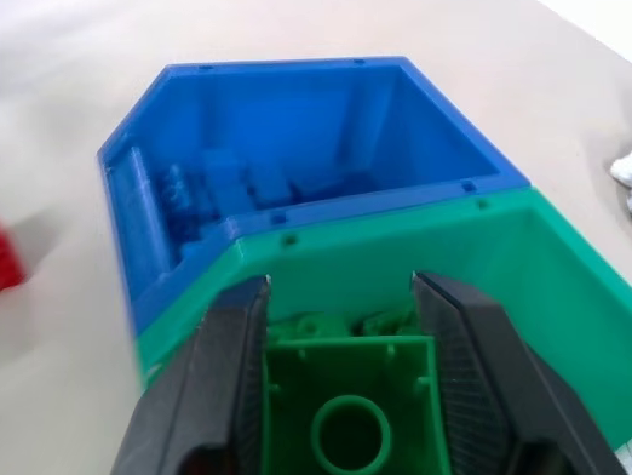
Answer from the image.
What's the range from the camera to the spot at [147, 209] (cm)? Round it. Answer in JSON. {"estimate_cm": 21}
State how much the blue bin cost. Can't tell from the photo
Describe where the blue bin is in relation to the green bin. The blue bin is right next to the green bin, on its far side.
which one is more distant the spot at [375, 453] or the spot at [356, 186]
Answer in JSON. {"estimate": "spot at [356, 186]"}
Depth reading at the green block located at [349, 448] (cm)? Round it. Answer in JSON. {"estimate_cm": 8}
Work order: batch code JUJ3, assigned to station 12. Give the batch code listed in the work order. The batch code is JUJ3.
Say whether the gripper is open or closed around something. Closed on a green block
